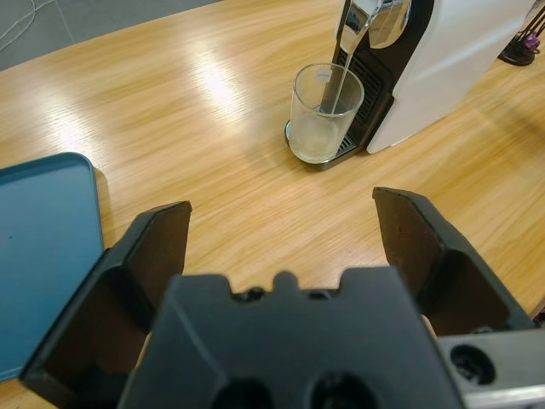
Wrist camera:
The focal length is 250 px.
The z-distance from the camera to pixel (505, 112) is 0.416 m.
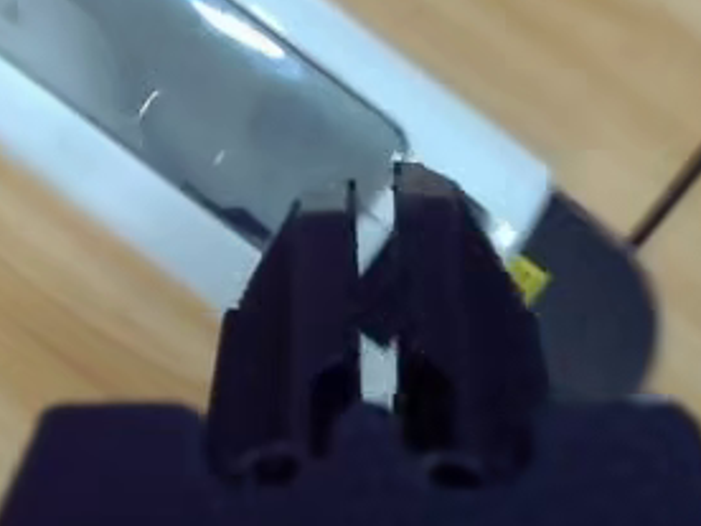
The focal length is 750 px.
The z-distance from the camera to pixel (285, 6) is 0.215 m.
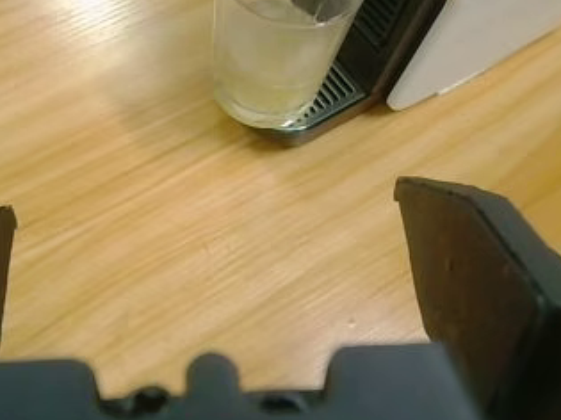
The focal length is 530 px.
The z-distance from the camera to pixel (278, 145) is 0.344 m.
